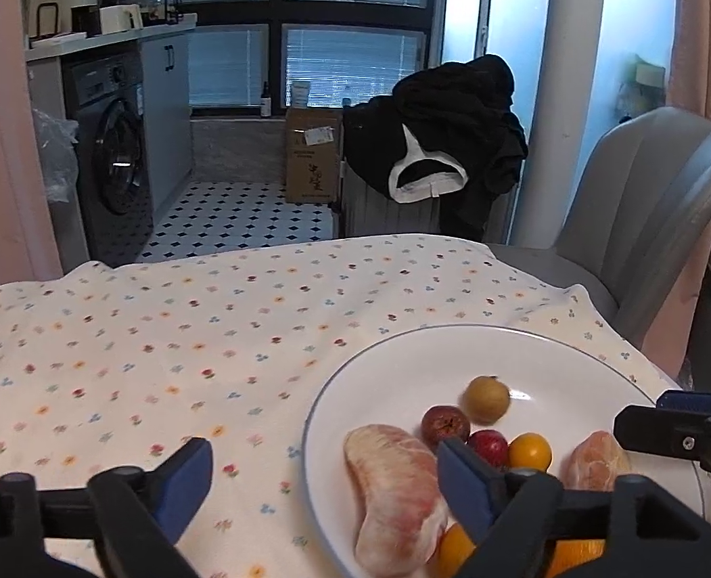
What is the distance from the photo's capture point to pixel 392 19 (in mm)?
2349

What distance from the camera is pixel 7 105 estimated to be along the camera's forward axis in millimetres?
868

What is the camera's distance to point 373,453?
227mm

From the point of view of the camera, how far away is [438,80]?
1.12 metres

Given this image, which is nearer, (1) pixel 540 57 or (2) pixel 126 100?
(1) pixel 540 57

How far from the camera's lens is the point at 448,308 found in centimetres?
39.3

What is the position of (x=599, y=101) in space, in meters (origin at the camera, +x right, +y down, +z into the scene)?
(0.604, -0.471, 1.081)

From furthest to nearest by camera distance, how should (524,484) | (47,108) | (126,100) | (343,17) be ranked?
(343,17) > (126,100) > (47,108) > (524,484)

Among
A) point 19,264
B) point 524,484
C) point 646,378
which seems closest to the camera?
point 524,484

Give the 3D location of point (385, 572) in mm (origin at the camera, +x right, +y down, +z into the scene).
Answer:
(13, 108, 172)

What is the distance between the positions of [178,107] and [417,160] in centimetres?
166.6

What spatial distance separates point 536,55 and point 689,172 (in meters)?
0.56

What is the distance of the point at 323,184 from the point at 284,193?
252 mm

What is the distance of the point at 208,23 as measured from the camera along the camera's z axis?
2338 millimetres

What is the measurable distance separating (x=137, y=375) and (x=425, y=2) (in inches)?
102.18

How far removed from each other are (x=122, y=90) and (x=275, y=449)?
175.8 cm

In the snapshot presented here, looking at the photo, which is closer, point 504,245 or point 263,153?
point 504,245

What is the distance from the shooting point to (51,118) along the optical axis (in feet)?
3.63

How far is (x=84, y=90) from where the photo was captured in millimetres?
1311

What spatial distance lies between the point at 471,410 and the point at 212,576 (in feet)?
0.54

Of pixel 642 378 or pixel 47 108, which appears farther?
pixel 47 108

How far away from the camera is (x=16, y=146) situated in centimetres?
92.5

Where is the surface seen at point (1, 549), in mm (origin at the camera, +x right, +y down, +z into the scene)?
(-53, 38, 54)
